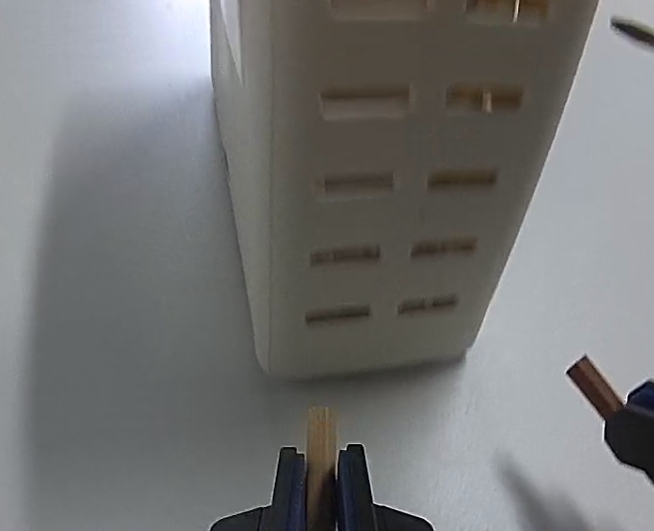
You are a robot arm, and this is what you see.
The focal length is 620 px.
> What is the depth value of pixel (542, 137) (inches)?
Around 5.5 in.
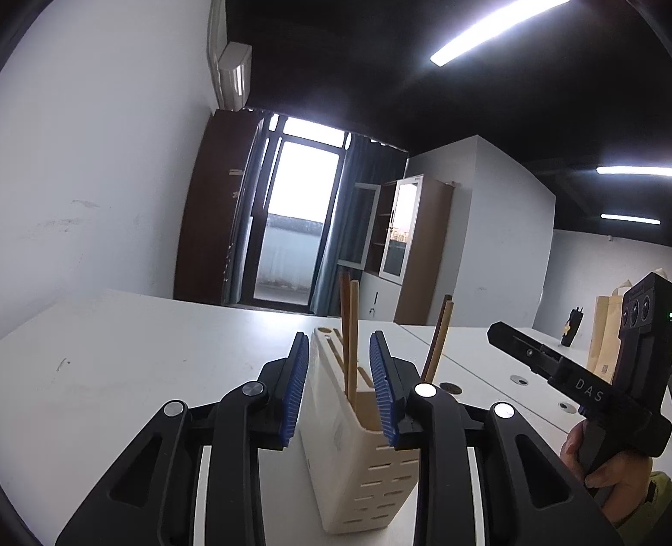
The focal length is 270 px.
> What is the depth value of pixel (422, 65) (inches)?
Around 71.5 in.
